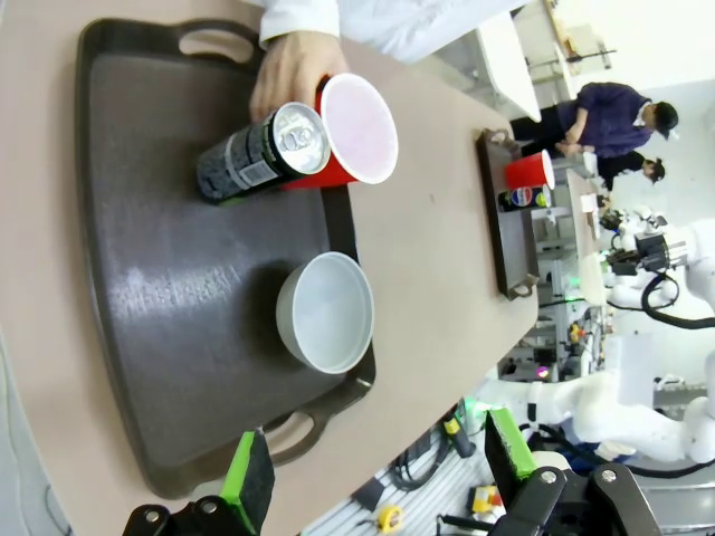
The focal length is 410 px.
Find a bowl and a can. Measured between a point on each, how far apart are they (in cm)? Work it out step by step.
Bowl: pixel (324, 309), depth ≈ 42.8 cm
Can: pixel (282, 150), depth ≈ 25.8 cm
Gap across the image ≈ 12.1 cm
Depth gap = 42.8 − 25.8 = 17.0 cm
Straight-line distance = √(gap across the image² + depth gap²) = √(12.1² + 17.0²) = 20.9 cm
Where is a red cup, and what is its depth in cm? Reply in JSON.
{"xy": [532, 172], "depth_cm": 84.5}
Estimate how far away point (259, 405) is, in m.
0.382
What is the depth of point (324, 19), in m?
0.338
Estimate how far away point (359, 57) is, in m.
0.553
